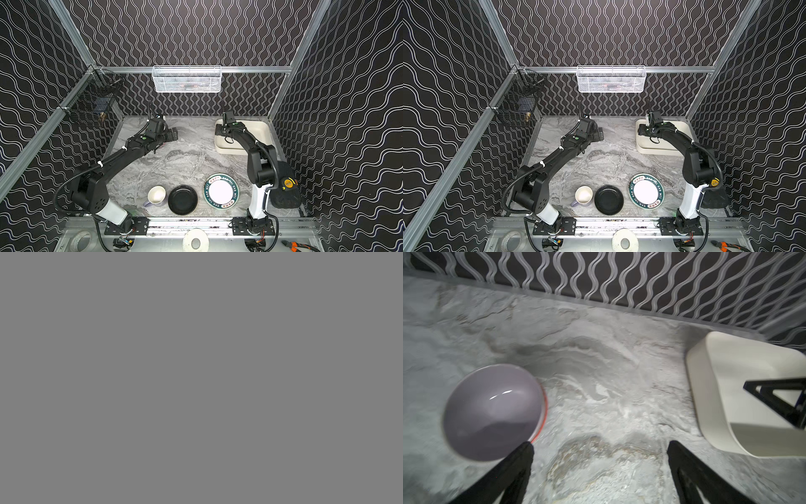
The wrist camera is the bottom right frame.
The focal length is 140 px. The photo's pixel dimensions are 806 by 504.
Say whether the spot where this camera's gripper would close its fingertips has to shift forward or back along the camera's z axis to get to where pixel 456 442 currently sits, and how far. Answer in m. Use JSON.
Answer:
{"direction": "forward", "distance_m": 0.072}

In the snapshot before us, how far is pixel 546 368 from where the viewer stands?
0.299m

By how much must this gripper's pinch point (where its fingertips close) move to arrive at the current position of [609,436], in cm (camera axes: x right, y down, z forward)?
(1.6, 7.1, 18.4)

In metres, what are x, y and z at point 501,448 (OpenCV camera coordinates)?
(-0.137, 0.100, 0.193)

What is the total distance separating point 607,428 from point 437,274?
19.52 inches

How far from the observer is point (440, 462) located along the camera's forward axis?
21.0 cm

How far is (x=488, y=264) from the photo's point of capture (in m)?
0.327

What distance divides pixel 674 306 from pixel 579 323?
318 mm

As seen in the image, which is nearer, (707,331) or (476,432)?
(476,432)

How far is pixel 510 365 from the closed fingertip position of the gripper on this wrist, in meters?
0.176

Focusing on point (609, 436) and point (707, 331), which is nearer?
point (609, 436)

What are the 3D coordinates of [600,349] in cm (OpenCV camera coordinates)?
(-0.3, -4.9, 34.8)

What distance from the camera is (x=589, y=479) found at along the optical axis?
24.5 centimetres

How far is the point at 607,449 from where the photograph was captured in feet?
0.882

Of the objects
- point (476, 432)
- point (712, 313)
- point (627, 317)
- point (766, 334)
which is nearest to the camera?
point (476, 432)

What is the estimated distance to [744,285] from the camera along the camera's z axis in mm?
408

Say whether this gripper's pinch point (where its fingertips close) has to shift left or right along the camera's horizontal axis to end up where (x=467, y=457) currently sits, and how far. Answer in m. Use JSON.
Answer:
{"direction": "left", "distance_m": 0.151}

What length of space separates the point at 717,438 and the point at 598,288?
0.437m

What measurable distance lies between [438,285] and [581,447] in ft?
1.477

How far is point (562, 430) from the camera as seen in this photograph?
0.263 m

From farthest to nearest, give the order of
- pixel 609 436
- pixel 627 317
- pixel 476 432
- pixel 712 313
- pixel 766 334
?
pixel 766 334 → pixel 712 313 → pixel 627 317 → pixel 609 436 → pixel 476 432

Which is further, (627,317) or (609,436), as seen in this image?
(627,317)

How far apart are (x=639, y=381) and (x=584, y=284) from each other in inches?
11.10

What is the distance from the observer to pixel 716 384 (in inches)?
11.35

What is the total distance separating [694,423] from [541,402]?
1.116ft

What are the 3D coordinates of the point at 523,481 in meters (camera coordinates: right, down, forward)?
(-0.047, 0.063, 0.085)

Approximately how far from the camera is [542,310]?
0.349m
